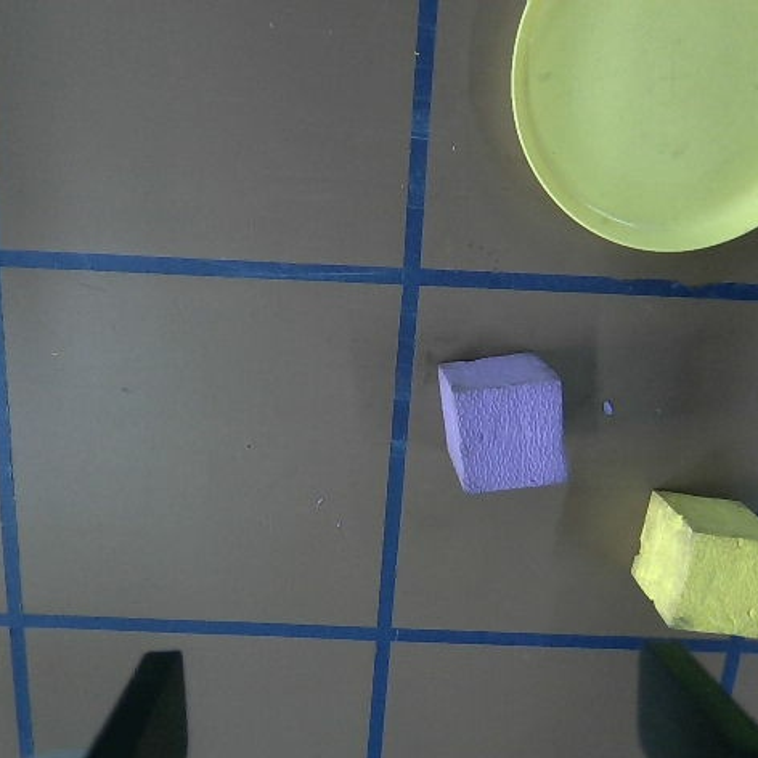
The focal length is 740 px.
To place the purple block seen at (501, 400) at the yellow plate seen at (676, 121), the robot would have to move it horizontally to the right in the image.
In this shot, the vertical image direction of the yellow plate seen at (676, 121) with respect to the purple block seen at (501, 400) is up.
